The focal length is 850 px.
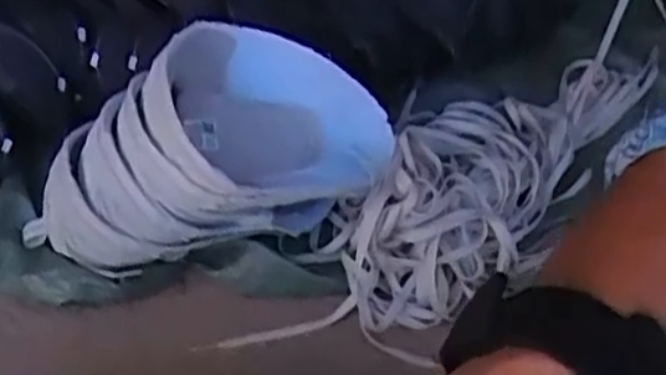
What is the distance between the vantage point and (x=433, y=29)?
0.716m

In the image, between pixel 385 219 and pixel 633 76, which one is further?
pixel 633 76

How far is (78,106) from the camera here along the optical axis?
28.26 inches

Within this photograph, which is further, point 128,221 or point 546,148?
point 546,148

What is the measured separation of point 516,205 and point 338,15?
21.3 centimetres

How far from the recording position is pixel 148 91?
2.082ft

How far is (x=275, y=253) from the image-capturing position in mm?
676

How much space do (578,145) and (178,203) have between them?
0.347 m

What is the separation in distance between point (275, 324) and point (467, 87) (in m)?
0.276

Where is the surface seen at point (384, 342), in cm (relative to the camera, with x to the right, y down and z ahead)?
(4.0, 11.9, 65.2)

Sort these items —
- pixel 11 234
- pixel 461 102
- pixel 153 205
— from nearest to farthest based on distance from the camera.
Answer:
pixel 153 205 < pixel 11 234 < pixel 461 102

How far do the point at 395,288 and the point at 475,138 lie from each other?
150 mm

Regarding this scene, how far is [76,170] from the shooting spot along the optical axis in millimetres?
653

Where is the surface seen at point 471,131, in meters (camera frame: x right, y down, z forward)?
(0.119, -0.049, 0.729)

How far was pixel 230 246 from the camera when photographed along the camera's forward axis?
0.676 m

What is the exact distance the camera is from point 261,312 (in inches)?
26.44

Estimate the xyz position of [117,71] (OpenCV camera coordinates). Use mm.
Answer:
(-178, -96, 706)

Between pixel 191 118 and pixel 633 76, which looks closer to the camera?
pixel 191 118

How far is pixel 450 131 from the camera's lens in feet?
2.379

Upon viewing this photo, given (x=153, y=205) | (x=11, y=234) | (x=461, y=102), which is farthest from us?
(x=461, y=102)

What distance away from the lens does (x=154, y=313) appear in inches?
26.40

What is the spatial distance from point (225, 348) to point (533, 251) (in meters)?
0.258

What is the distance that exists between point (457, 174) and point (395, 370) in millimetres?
162
